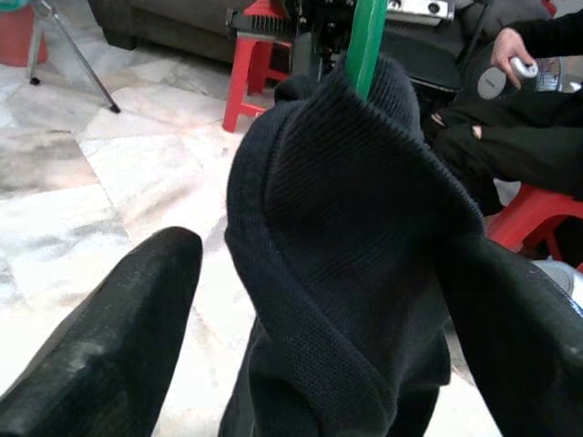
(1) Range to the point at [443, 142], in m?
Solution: 0.907 meters
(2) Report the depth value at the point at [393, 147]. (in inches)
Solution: 3.0 inches
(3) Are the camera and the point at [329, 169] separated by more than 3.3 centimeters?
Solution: Yes
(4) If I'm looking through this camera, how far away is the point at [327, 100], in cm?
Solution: 7.0 centimeters
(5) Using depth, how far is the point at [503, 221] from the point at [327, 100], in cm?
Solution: 106.5 centimeters
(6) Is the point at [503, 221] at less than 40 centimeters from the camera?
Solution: No
